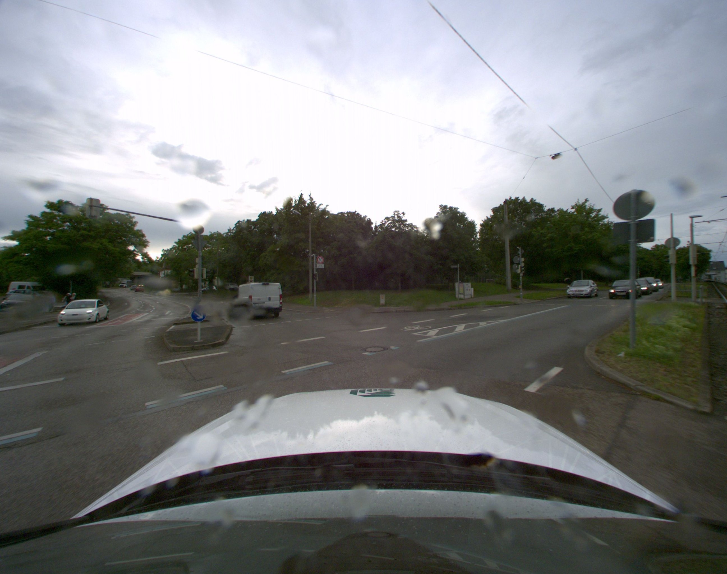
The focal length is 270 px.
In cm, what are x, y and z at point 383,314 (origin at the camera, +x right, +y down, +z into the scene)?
(94, 177, 1678)

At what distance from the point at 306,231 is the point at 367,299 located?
629 inches

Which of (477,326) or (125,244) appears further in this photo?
(125,244)

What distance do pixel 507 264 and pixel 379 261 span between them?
15723 millimetres

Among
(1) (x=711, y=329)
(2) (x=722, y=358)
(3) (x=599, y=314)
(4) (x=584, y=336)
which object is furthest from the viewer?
(3) (x=599, y=314)

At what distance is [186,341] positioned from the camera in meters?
8.34

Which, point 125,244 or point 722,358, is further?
point 125,244

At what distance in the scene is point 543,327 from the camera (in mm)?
8986

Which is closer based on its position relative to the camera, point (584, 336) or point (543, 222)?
point (584, 336)

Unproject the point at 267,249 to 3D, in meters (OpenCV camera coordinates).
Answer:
(-13.33, -4.70, 35.84)

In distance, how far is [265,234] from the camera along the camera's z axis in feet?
143

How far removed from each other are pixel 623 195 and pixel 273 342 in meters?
9.41

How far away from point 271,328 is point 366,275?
82.3 ft

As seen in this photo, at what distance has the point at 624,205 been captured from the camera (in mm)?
5574

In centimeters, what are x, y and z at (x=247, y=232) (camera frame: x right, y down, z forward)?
(-1959, -846, 4397)

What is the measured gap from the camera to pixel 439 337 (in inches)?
322

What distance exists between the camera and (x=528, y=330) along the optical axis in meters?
8.63

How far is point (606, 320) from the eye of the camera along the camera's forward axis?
402 inches

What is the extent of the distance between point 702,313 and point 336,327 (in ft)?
46.9

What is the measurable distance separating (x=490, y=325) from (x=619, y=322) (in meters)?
3.76

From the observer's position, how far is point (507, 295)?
27.3 m

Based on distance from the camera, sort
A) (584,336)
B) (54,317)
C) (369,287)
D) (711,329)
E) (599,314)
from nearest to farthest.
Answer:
(584,336) < (711,329) < (599,314) < (54,317) < (369,287)

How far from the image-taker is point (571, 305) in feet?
54.8
